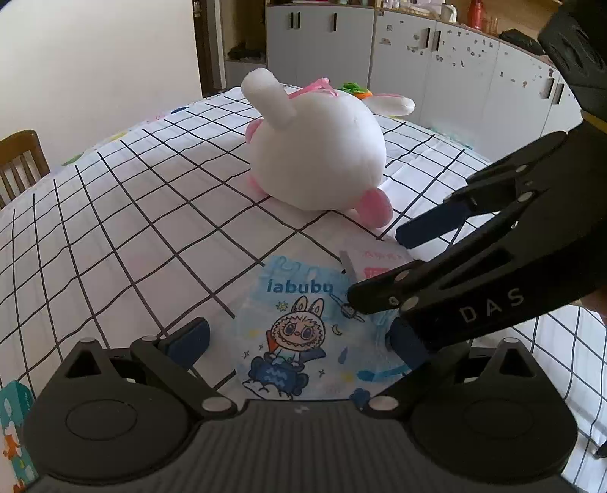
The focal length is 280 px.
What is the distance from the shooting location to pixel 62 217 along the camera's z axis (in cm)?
22.0

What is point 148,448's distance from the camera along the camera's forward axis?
0.039 meters

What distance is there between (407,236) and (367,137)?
72 millimetres

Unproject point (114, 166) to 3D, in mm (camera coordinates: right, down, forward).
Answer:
(-225, -104, 278)

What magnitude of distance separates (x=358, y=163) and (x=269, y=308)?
0.357ft

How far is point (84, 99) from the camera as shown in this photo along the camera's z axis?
0.671 m

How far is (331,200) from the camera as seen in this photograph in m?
0.192

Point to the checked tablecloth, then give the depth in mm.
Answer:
(133, 228), 208 mm

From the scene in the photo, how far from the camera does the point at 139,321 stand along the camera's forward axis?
0.154 meters

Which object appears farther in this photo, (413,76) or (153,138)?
(413,76)

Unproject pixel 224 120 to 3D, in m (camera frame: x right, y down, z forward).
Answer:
(-0.104, -0.181, 0.348)

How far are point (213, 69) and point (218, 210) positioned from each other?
2.973 meters

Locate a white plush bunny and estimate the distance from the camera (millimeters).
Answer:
(319,152), 170 millimeters

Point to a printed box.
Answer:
[11, 436]

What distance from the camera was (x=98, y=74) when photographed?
65.8cm

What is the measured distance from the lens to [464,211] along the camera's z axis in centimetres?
15.5

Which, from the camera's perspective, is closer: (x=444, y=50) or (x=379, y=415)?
(x=379, y=415)

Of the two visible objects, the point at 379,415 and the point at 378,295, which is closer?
the point at 379,415

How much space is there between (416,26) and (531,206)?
191.1 centimetres

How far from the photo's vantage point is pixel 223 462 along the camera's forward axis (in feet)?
0.129
